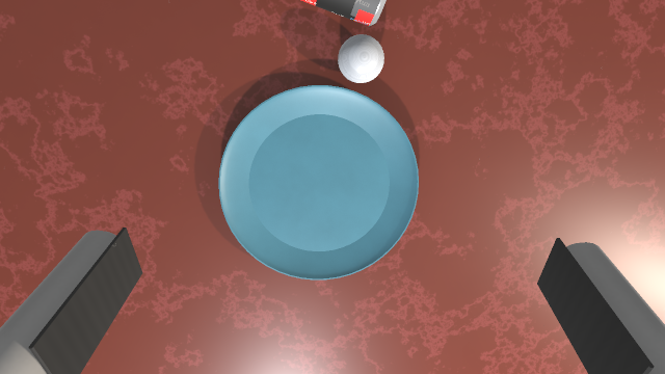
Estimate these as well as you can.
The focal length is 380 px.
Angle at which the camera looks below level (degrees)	76°
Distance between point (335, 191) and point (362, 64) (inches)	5 inches
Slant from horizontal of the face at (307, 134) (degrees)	0°
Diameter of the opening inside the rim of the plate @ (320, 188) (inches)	8 inches
